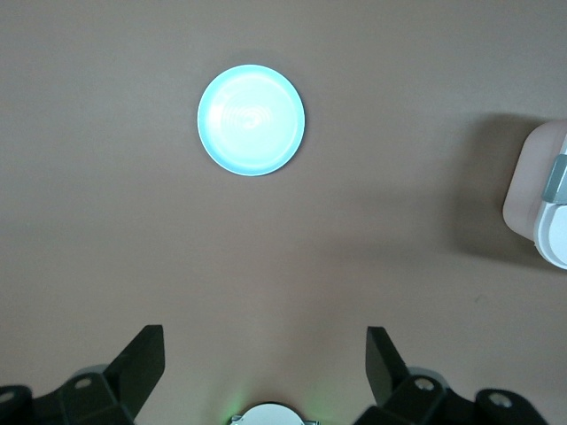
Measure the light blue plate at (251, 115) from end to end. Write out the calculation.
True size ≈ 18.5 cm
Edges: (251, 65), (251, 175)
Size in pixels = 175 - 65 = 110 px
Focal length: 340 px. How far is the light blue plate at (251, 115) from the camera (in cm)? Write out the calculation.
Depth = focal length * true size / size in pixels = 340 * 18.5 / 110 = 57.2 cm
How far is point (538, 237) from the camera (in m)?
0.479
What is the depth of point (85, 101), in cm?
61.1
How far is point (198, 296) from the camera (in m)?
0.678
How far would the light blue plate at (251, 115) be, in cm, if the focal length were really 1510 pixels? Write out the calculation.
Depth = focal length * true size / size in pixels = 1510 * 18.5 / 110 = 254.0 cm
